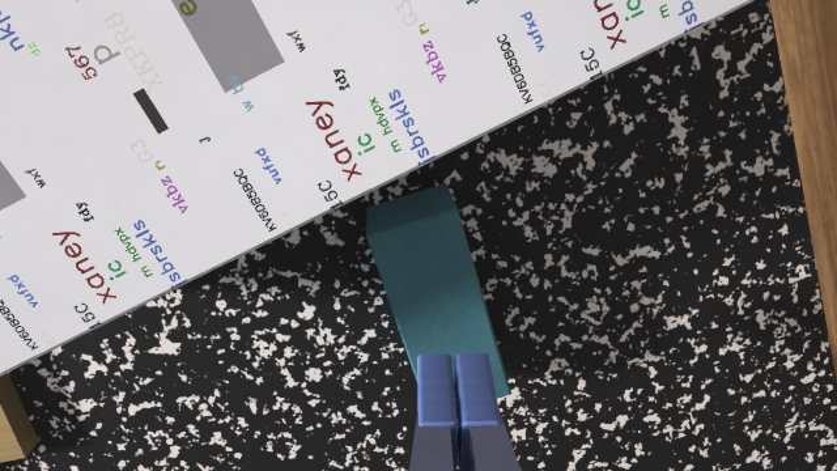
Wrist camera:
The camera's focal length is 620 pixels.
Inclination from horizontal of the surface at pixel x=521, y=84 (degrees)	0
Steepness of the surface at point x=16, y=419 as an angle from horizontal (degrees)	89
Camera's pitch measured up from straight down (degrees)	19
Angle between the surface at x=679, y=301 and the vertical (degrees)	90
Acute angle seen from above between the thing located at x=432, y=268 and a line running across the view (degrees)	73
